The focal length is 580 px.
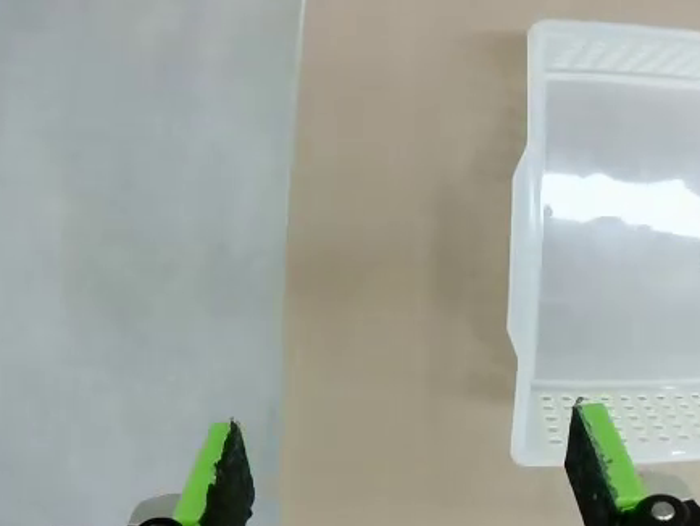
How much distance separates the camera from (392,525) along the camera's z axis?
0.366 m

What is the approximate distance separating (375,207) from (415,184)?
0.089ft

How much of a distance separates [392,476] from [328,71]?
25.6 cm

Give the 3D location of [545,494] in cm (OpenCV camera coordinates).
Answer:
(12.9, 15.5, 35.5)

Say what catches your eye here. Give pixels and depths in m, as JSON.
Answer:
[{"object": "table", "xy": [405, 176], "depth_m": 0.338}]

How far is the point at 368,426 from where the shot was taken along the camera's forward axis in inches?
14.11

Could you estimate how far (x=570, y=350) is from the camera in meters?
0.338

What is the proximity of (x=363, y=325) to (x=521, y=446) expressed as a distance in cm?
11.7

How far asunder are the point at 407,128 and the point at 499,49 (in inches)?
2.90

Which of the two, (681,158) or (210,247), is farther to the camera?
(210,247)

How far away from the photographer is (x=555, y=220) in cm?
32.9

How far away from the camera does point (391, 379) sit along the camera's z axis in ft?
1.159

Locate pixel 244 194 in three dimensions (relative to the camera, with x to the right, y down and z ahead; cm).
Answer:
(-13.7, -8.8, 74.3)

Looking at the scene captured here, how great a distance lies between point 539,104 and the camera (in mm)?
297

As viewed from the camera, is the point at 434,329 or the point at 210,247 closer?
the point at 434,329

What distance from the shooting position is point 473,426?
0.353 m

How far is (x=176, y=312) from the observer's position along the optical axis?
0.754 metres

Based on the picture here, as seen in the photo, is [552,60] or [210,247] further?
[210,247]
